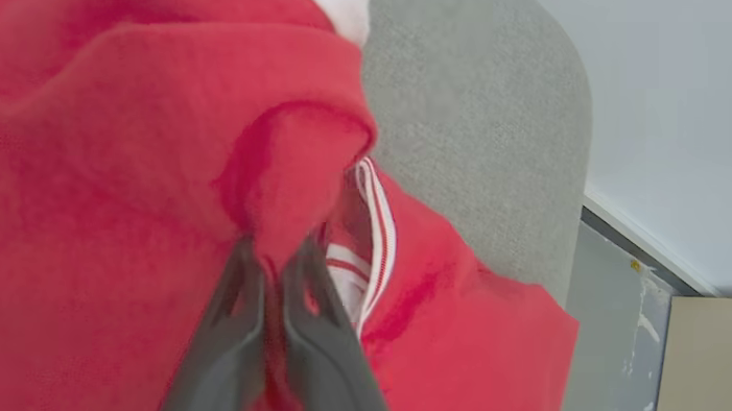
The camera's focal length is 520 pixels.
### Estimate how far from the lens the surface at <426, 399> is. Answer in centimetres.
25.3cm

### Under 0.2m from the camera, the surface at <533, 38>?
nope

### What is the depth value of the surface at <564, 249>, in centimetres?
39.1cm

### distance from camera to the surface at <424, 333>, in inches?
9.9in

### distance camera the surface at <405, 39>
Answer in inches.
12.2in

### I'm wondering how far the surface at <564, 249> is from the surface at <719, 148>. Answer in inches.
17.5in

